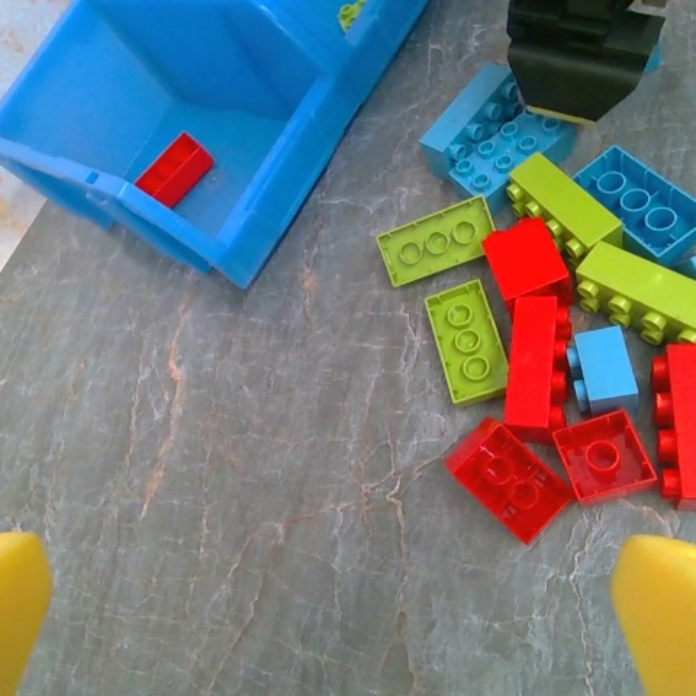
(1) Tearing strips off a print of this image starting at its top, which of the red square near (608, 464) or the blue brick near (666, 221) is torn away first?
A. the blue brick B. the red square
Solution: A.
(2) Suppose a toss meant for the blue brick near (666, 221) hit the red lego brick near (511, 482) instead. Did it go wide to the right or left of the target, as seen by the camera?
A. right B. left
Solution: B.
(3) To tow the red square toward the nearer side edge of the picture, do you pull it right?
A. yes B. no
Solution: A.
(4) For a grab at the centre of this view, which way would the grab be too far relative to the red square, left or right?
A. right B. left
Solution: B.
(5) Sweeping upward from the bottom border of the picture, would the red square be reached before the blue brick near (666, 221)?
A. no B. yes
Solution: B.
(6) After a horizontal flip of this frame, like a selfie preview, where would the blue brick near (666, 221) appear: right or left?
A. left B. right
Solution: A.
